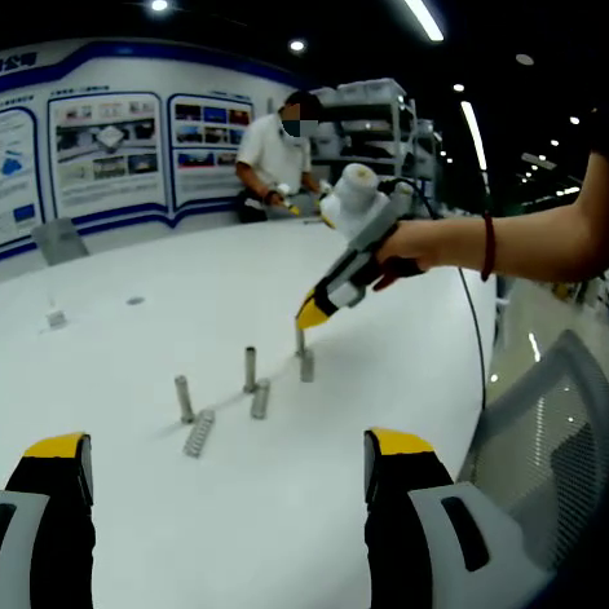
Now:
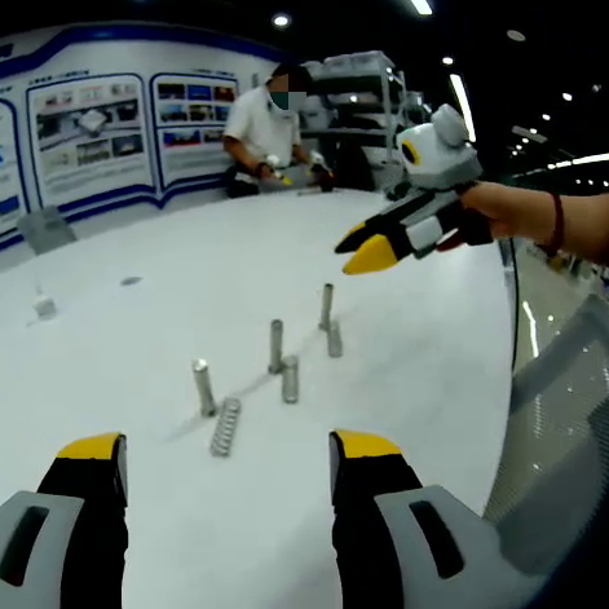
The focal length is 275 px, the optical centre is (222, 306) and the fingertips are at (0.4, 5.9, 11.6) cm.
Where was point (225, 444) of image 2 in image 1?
[197, 447]
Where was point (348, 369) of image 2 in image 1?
[317, 392]
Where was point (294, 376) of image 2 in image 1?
[264, 396]
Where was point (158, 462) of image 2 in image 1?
[139, 457]
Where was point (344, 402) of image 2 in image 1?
[307, 421]
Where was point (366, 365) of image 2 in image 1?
[334, 390]
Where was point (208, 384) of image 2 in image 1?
[188, 397]
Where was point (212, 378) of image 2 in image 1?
[192, 391]
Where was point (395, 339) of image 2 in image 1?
[364, 367]
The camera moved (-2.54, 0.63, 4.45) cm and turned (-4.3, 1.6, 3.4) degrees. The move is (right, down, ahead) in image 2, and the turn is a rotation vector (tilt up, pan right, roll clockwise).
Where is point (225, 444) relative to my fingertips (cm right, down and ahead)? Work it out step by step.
Same point in image 1: (197, 447)
Lens distortion: too large to triangulate
Estimated depth ≈ 19.8 cm
Right of the camera ≈ 0.2 cm
Down from the camera ≈ 10.9 cm
From the fingertips = (right, down, depth) − fingertips = (0.2, 10.9, 19.8) − (0.4, 5.9, 11.6) = (-0.2, 5.0, 8.2) cm
Between the fingers? no
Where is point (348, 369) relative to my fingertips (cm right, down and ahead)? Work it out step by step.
Same point in image 1: (317, 392)
Lens distortion: too large to triangulate
Estimated depth ≈ 25.9 cm
Right of the camera ≈ 13.1 cm
Down from the camera ≈ 6.5 cm
From the fingertips = (right, down, depth) − fingertips = (13.1, 6.5, 25.9) − (0.4, 5.9, 11.6) = (12.7, 0.6, 14.3) cm
Between the fingers? no
